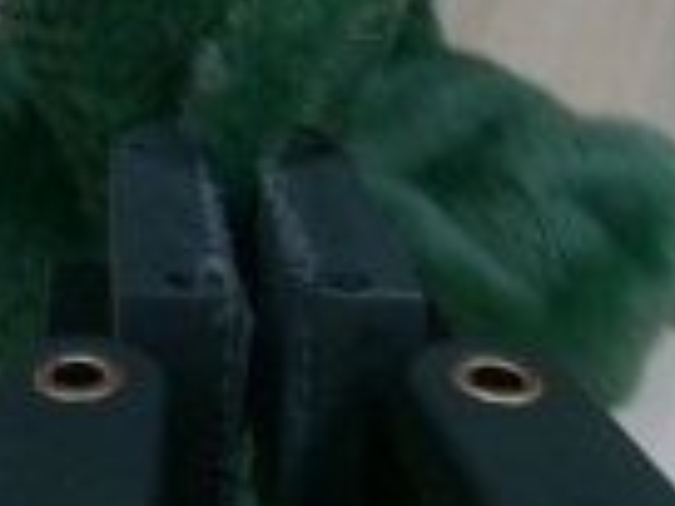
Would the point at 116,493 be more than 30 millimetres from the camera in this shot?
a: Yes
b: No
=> a
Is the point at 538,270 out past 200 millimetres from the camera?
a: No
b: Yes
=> a
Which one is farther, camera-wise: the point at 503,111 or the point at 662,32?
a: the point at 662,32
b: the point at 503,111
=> a
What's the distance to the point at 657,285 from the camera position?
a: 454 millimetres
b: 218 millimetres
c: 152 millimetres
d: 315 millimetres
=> c
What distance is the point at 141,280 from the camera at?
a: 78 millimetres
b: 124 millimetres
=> a
